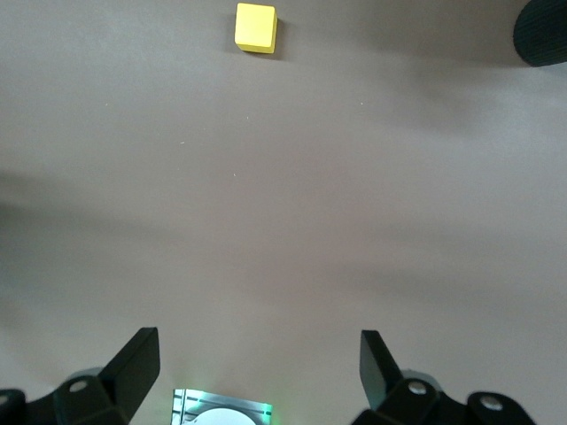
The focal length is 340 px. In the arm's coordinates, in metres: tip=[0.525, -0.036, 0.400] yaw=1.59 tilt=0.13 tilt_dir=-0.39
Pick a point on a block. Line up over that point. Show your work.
Block: at (257, 19)
Spot straight below the gripper: (289, 191)
Error right in the image ≈ -0.038 m
Error up in the image ≈ 0.240 m
Image right, in the arm's axes = (cos(yaw), sin(yaw)) = (cos(1.59), sin(1.59)) = (-0.019, 1.000)
Image up, in the arm's axes = (-sin(yaw), cos(yaw)) = (-1.000, -0.019)
Move = error right × image right + error up × image up = -0.038 × (-0.019, 1.000) + 0.240 × (-1.000, -0.019) = (-0.239, -0.043) m
Target = tip + move = (0.525, -0.036) + (-0.239, -0.043) = (0.286, -0.079) m
Distance to move = √((-0.239)² + (-0.043)²) = 0.243 m
Lined up to begin with (within 0.02 m)? 0.243 ≥ 0.02, so no
